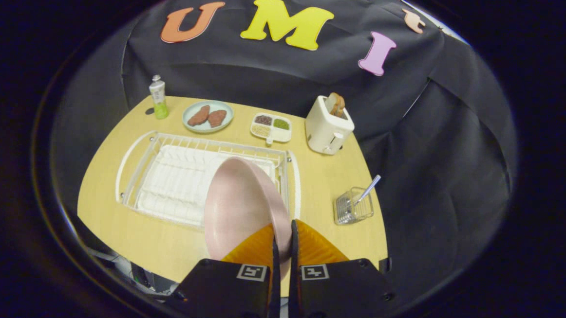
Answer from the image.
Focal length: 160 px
In the real scene, the basket at pixel (353, 208) and the spoon at pixel (368, 189) are separated by three inches, point to point.
Comparing the surface at (227, 245) and the spoon at pixel (368, 189), the more distant object is the spoon at pixel (368, 189).
In this image, the depth of the surface at (400, 86) is roughly twenty-four inches.
The range from the camera to the basket at pixel (353, 208) is fourteen inches.
Between the surface at (228, 172) and the dish rack at pixel (176, 177), the more distant from the lens is the dish rack at pixel (176, 177).
Between the dish rack at pixel (176, 177) and the surface at (400, 86), the distance is forty-five inches.
Of the surface at (252, 245) and the surface at (355, 182), the camera is closer to the surface at (252, 245).
